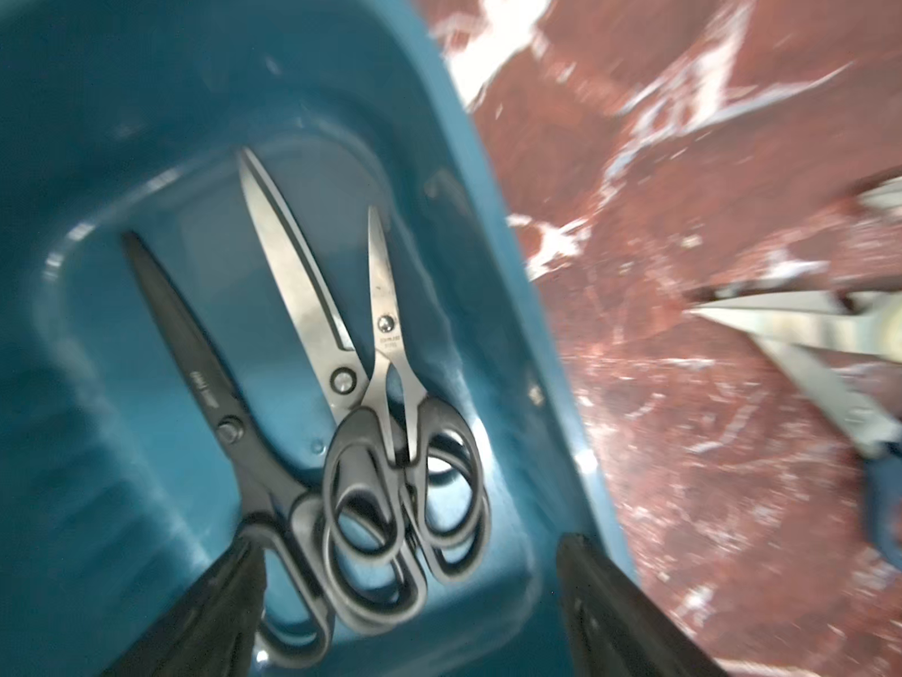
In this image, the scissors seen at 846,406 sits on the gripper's right.
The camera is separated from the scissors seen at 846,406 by 15.8cm.
